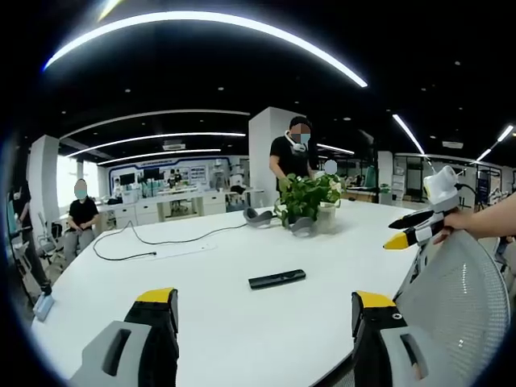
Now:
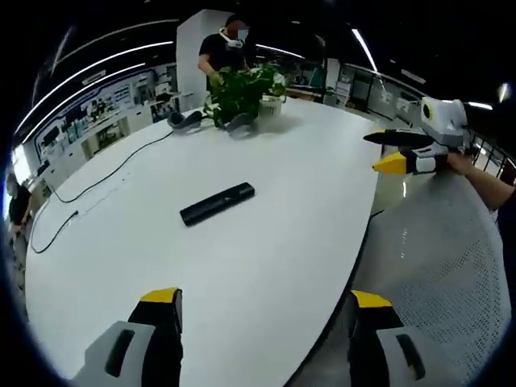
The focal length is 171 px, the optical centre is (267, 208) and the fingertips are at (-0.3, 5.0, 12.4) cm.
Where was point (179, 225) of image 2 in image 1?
[245, 288]
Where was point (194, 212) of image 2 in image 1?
[259, 282]
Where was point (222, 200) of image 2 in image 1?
[281, 278]
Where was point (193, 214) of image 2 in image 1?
[258, 282]
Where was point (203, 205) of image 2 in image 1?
[266, 278]
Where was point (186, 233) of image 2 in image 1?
[249, 294]
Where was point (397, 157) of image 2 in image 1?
[400, 235]
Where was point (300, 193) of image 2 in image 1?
[341, 279]
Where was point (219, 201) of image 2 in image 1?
[278, 278]
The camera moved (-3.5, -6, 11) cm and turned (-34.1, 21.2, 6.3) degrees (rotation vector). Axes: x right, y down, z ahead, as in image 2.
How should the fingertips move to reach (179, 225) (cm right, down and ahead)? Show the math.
Match in image 1: (245, 288)
Lens distortion: too large to triangulate
Depth by eye ≈ 27.5 cm
Right of the camera ≈ -15.6 cm
Down from the camera ≈ 3.0 cm
Offset = (right, down, depth) - fingertips = (-15.6, 3.0, 27.5) - (-0.3, 5.0, 12.4) = (-15.3, -2.0, 15.1) cm
Is that point where the fingertips would close? no
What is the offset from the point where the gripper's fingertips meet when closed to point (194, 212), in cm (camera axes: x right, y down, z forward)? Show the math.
Match in image 1: (259, 282)
Lens distortion: too large to triangulate
Depth by eye ≈ 28.2 cm
Right of the camera ≈ -12.8 cm
Down from the camera ≈ 0.7 cm
Offset = (right, down, depth) - fingertips = (-12.8, 0.7, 28.2) - (-0.3, 5.0, 12.4) = (-12.5, -4.3, 15.8) cm
Is that point where the fingertips would close? no
